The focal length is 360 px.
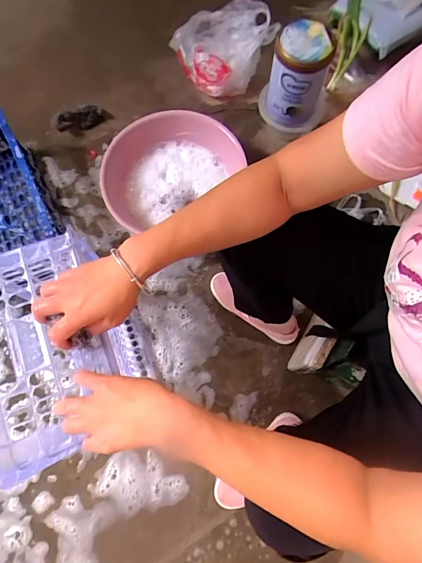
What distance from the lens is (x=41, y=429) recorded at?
1.440ft

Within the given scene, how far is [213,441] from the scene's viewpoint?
0.33m

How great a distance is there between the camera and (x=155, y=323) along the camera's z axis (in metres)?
0.88

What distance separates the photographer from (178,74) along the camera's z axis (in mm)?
1055

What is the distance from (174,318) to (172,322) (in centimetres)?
1.1

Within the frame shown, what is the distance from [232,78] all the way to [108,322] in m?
0.90

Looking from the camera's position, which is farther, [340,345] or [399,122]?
[340,345]

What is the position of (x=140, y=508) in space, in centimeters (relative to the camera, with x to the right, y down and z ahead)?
(-15.2, 48.8, 76.6)

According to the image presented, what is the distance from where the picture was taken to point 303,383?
2.746 feet

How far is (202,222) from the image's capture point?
0.39 metres

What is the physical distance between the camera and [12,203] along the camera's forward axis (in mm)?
962

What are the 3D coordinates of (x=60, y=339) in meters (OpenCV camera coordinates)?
(-0.176, 0.068, 0.418)

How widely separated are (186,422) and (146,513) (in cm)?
57.8

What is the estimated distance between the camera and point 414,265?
29.7cm

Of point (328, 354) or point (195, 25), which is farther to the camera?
point (195, 25)

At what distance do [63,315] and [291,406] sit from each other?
0.60m

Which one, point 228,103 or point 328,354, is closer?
point 328,354

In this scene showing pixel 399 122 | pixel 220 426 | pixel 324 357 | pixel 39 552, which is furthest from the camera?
pixel 39 552

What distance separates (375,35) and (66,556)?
148.2 centimetres

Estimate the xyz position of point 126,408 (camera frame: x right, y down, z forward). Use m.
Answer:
(-0.087, 0.130, 0.365)

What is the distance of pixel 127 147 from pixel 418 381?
0.83m

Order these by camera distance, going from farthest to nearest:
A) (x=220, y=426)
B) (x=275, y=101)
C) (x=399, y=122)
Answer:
(x=275, y=101) > (x=220, y=426) > (x=399, y=122)

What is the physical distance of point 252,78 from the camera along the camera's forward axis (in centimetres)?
105.5
